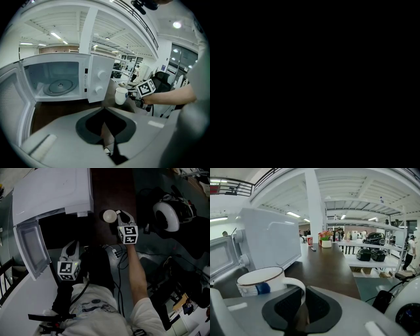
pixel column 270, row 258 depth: 17.1 cm
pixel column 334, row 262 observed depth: 33.9 cm
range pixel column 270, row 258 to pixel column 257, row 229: 10.0 cm
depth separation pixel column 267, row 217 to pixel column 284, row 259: 9.1 cm
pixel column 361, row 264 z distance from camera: 117.8 cm
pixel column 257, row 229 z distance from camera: 12.7 cm
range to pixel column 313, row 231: 114.5 cm
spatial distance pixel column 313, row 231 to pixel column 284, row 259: 99.1 cm
